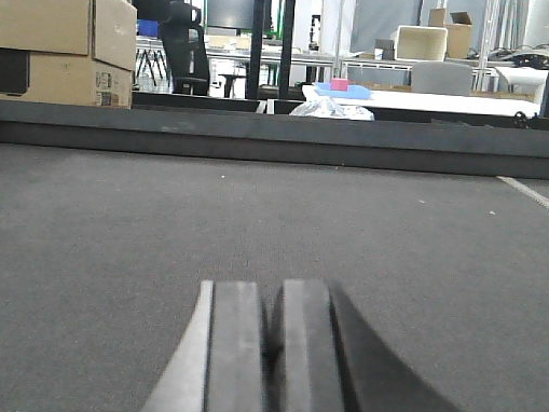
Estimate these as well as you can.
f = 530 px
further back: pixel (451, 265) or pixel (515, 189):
Pixel (515, 189).
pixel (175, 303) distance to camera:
18.3 in.
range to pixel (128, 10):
41.5 in.
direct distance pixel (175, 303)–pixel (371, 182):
18.5 in.
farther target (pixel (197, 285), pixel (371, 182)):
Pixel (371, 182).
